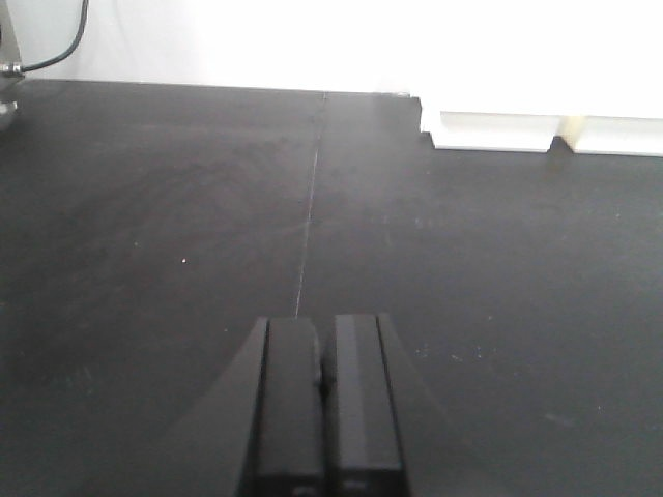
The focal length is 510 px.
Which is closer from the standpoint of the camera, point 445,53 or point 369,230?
point 369,230

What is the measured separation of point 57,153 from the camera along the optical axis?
0.553 meters

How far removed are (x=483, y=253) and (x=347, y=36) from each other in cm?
45.3

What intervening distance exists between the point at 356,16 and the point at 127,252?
0.500 m

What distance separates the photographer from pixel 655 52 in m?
0.660

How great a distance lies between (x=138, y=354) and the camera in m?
0.314

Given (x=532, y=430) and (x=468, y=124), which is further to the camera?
(x=468, y=124)

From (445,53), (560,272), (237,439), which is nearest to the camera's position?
(237,439)

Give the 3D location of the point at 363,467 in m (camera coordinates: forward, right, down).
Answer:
(0.071, 0.006, 0.034)

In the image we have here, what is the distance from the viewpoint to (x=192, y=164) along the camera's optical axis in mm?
538

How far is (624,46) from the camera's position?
71.6 centimetres

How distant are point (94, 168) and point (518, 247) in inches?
16.37

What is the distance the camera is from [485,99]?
0.551 meters

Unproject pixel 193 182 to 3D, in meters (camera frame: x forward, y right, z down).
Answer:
(0.504, -0.126, -0.043)

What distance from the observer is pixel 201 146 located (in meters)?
0.578

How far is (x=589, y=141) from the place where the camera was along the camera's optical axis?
578 mm

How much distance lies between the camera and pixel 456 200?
49.2 centimetres

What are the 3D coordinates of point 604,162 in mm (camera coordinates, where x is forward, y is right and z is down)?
(571, 316, -71)

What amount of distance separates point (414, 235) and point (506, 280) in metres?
0.083

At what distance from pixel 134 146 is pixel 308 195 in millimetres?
223

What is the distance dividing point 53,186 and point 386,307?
13.46 inches

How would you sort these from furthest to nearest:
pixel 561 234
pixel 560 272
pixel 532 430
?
pixel 561 234 → pixel 560 272 → pixel 532 430

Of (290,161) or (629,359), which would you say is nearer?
(629,359)
